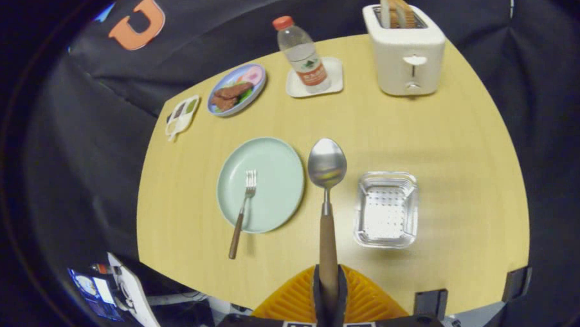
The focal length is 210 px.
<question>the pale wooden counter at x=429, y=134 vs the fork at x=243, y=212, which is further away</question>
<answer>the fork</answer>
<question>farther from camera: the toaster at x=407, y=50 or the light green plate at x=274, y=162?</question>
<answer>the light green plate</answer>
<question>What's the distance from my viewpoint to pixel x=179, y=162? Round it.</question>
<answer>57 cm</answer>
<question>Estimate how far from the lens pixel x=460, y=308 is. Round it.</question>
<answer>15 cm</answer>
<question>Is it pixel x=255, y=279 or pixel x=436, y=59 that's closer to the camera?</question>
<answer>pixel x=436, y=59</answer>
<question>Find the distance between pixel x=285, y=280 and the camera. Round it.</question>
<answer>31 cm</answer>
